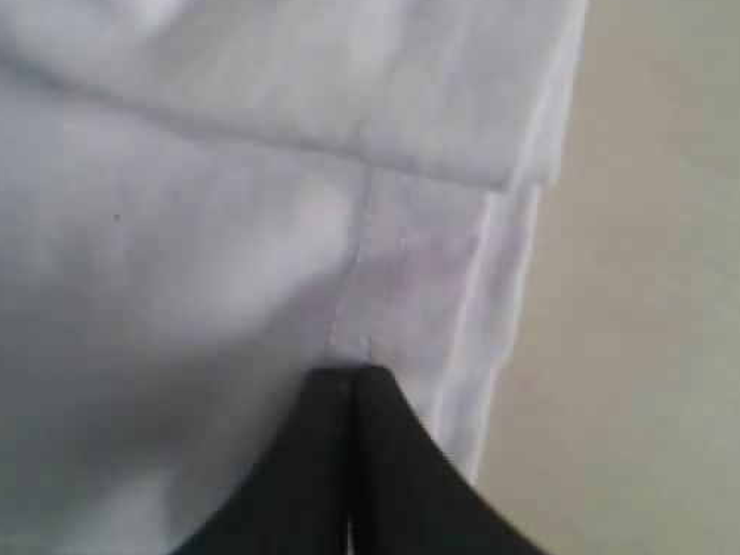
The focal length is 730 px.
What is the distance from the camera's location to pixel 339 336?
12.1 centimetres

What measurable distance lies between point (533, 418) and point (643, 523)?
27 millimetres

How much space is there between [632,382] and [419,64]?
6.8 cm

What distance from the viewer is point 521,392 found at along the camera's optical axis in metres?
0.134

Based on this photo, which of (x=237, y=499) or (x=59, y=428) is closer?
(x=237, y=499)

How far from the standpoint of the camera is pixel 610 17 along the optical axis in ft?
0.413

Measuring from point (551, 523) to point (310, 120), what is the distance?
8.4cm

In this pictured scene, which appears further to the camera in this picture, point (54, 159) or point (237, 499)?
point (54, 159)

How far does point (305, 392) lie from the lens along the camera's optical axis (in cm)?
10.7

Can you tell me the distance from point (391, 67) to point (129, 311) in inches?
2.23

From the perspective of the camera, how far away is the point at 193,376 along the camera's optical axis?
117mm

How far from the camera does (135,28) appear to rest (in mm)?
108

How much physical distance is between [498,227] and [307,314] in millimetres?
36

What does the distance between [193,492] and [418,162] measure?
0.065m

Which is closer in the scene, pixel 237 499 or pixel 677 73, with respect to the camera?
pixel 237 499

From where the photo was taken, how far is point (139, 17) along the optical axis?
0.353 ft

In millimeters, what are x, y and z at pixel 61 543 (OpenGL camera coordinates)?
(-49, -42, -118)

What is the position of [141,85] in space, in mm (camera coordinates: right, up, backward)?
(-35, 29, -108)

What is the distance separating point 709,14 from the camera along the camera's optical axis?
12.6 cm

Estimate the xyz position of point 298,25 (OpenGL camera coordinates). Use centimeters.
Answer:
(-1.1, 3.9, -11.1)

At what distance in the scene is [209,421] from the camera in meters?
0.119
